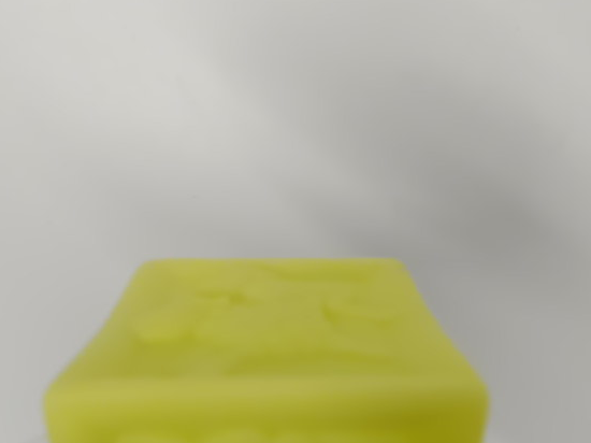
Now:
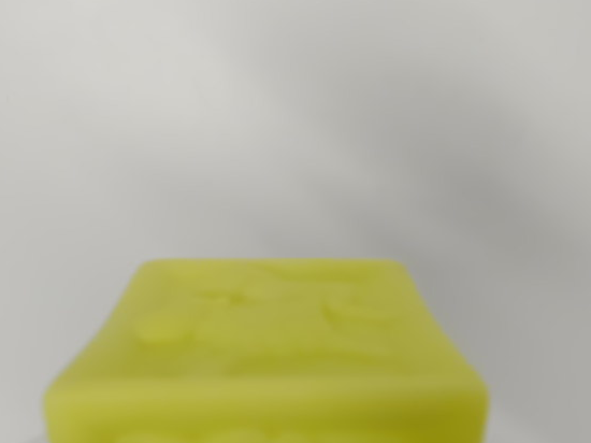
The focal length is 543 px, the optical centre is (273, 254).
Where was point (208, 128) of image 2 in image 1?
[197, 133]
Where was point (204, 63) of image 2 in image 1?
[191, 57]
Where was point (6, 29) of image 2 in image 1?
out of view
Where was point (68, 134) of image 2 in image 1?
[31, 141]
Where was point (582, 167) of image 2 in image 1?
out of view
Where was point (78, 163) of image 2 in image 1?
[44, 175]
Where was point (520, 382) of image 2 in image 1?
[558, 424]
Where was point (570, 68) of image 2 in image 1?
out of view
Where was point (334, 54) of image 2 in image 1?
[345, 46]
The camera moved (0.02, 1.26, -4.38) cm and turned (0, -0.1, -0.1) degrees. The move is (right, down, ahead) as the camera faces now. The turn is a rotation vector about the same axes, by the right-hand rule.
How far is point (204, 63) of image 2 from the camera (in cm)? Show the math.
Match in image 1: (191, 57)
Lens distortion: small
With the camera's turn undone = (191, 57) rotated by (0, 0.1, 0.1) degrees = (192, 57)
Parallax in x = 192 - 204 = -12 px
Pixels from centre = 192 - 273 = -81 px
Depth = (focal length · move right - pixels from centre · move ahead) / parallax = (543 · 0.02 - (-81) · (-4.38)) / (-12) = (10.86 - 354.78) / (-12) = -343.92 / (-12) = 28.7 cm
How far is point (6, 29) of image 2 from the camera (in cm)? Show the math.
Match in image 1: out of view, so can't triangulate
Depth ≈ 27.8 cm
